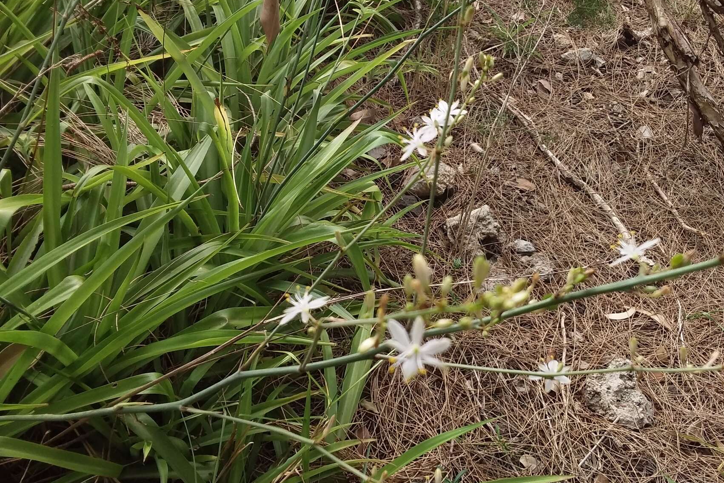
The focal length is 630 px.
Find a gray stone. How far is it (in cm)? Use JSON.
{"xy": [618, 397], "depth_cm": 79.9}
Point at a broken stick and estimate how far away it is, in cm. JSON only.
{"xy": [566, 169], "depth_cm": 107.7}
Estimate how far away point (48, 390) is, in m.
0.563
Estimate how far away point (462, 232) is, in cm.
90.6
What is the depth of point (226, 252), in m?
0.684
